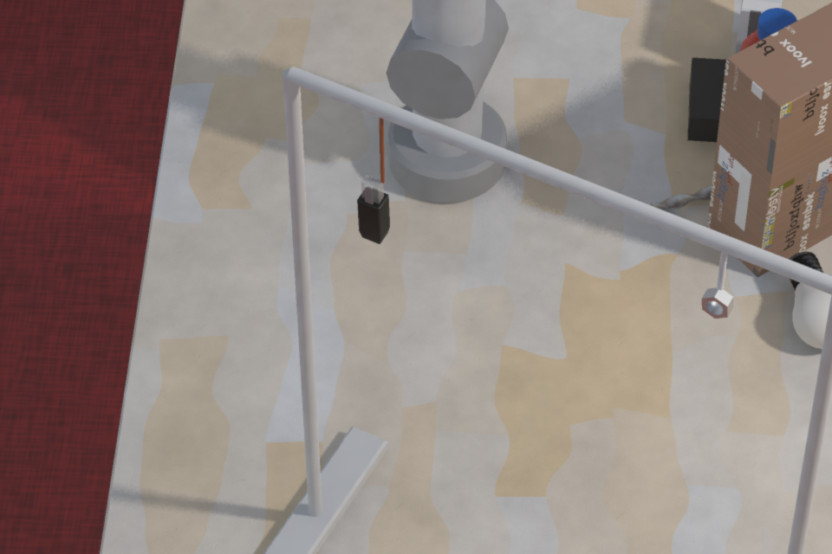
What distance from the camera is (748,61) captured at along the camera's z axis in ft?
6.660

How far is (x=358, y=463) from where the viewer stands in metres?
2.018

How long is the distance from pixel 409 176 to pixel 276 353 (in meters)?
0.189

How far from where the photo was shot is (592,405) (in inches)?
81.34

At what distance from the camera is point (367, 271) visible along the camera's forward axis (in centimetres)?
215.1

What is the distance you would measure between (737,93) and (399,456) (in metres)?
0.362

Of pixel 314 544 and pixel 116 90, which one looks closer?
pixel 314 544

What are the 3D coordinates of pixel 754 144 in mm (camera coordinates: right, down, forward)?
(249, -97, 2056)

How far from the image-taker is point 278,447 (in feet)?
6.700

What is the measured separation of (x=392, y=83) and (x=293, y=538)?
368 millimetres

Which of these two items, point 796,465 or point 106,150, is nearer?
point 796,465

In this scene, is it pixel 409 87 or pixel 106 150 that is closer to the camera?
pixel 409 87

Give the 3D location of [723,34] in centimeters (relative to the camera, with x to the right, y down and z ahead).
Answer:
(25.4, -20.1, 231.5)

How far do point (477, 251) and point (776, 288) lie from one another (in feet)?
0.757

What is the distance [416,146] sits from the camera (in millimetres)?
2187

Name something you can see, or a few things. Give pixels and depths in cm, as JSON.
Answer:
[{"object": "plug", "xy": [373, 210], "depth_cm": 169.0}, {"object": "nut", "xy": [717, 303], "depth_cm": 160.4}]

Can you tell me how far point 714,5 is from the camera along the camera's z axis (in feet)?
7.667

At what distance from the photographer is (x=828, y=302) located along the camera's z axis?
206.7cm
